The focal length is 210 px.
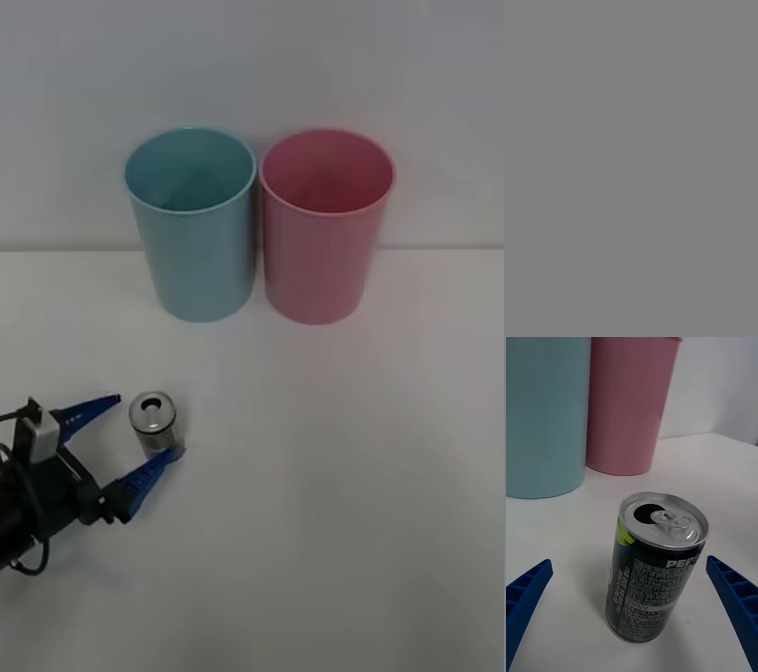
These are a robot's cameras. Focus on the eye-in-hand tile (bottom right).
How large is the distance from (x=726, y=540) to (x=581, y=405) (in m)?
0.26

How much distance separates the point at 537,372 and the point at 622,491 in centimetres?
19.5

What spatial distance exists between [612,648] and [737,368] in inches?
35.64

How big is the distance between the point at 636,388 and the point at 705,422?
0.55 metres

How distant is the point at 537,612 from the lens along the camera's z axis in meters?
0.16

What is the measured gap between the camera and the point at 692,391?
624 millimetres

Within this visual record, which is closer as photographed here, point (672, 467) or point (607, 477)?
point (607, 477)

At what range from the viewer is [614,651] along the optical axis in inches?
5.81

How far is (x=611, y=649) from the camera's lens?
14.9cm

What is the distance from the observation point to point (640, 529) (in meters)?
0.11

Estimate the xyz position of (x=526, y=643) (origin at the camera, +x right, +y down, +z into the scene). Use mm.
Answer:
(-74, 98, 145)

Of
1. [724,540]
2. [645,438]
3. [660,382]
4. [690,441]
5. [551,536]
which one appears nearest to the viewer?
[551,536]

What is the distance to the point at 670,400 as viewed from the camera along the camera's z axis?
584 millimetres

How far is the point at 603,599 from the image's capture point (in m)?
0.18

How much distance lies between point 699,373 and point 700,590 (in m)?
0.64

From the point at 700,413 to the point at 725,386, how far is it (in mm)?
136

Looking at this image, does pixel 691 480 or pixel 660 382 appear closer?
pixel 660 382

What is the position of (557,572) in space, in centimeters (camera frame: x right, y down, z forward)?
(-7.1, 6.4, 19.7)

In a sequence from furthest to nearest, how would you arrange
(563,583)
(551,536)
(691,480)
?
1. (691,480)
2. (551,536)
3. (563,583)

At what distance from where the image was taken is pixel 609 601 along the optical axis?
0.494 feet

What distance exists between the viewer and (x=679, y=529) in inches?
4.48

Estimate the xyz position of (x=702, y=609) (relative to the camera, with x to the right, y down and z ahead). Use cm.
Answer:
(6.4, 9.4, 18.5)

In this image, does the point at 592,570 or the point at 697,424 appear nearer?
the point at 592,570
